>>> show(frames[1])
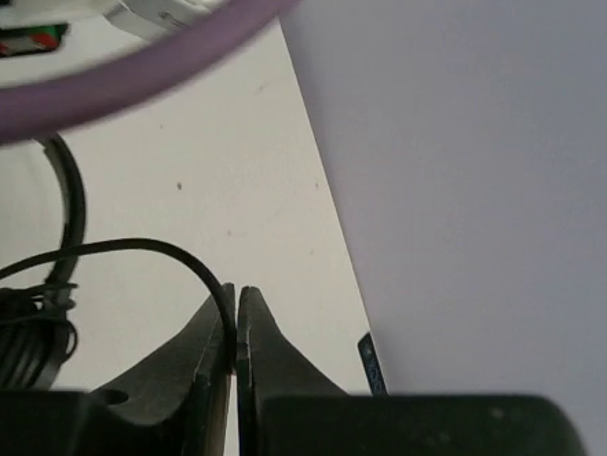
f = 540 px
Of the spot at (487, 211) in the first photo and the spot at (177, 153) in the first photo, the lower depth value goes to the spot at (177, 153) in the first photo.
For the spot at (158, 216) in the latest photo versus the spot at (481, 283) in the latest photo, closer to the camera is the spot at (158, 216) in the latest photo.
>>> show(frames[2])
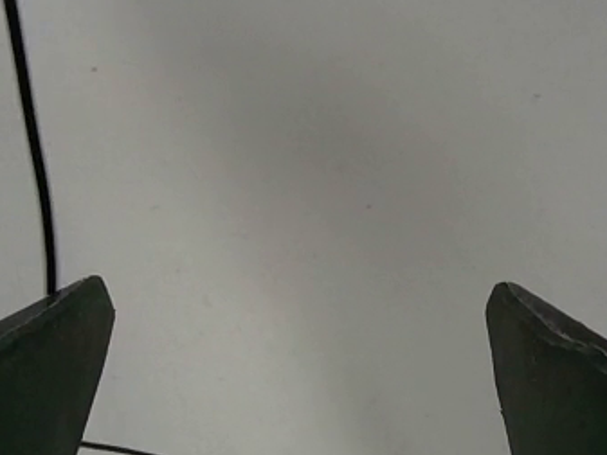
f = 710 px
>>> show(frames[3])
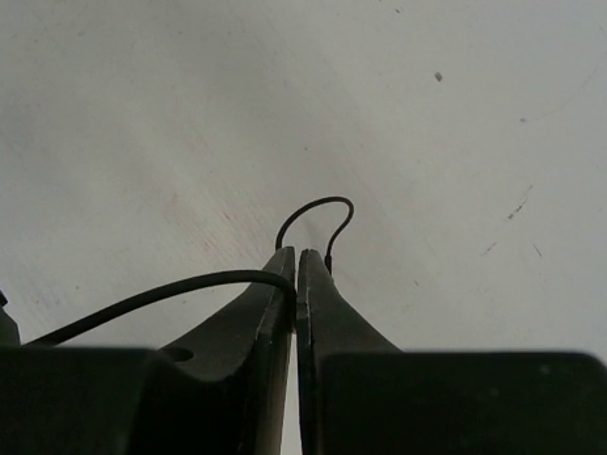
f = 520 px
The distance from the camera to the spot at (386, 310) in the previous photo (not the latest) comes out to 47.7 centimeters.
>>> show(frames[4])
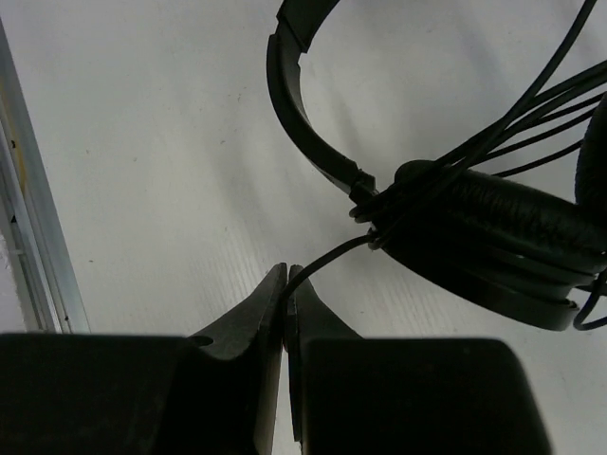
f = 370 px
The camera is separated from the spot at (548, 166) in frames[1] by 52.4 centimeters.
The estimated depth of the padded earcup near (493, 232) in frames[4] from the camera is 10.7 centimeters.
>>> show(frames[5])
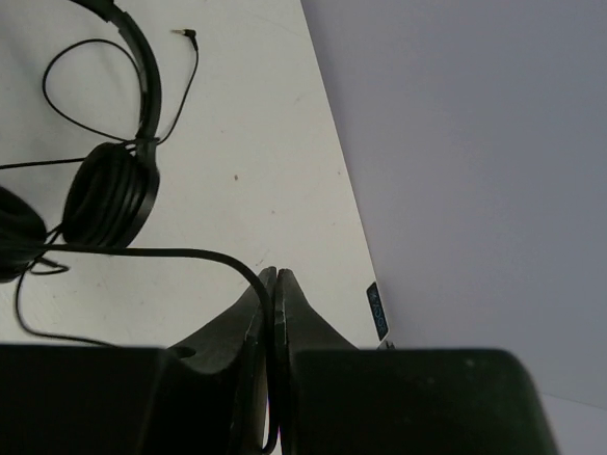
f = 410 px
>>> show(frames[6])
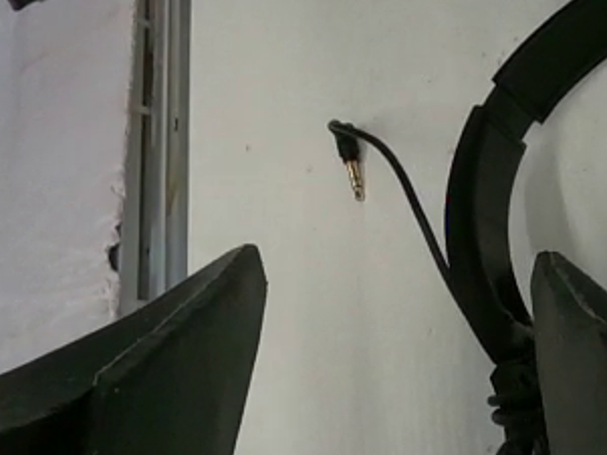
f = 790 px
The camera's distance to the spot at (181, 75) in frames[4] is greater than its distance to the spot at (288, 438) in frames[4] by 19.1 centimeters.
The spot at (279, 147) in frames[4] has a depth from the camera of 25.6 centimeters.
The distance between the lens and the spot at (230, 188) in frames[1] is 53.9 centimeters.
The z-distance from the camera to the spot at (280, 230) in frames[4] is 25.2 centimeters.
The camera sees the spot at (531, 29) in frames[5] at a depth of 43.8 centimeters.
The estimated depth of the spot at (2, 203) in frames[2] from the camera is 58.1 centimeters.
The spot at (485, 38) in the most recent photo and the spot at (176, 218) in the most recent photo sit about 16.1 centimeters from each other.
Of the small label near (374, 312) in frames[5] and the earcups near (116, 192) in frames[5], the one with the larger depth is the small label.
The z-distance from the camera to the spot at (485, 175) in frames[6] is 21.7 centimeters.
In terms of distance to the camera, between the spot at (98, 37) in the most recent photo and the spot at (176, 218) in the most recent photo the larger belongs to the spot at (98, 37) in the most recent photo.
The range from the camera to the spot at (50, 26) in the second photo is 73.5 centimeters.
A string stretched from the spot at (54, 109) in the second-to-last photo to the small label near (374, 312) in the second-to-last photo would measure 56.8 centimeters.
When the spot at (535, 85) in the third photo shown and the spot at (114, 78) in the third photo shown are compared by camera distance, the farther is the spot at (535, 85) in the third photo shown.
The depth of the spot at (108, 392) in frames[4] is 3.1 centimeters.
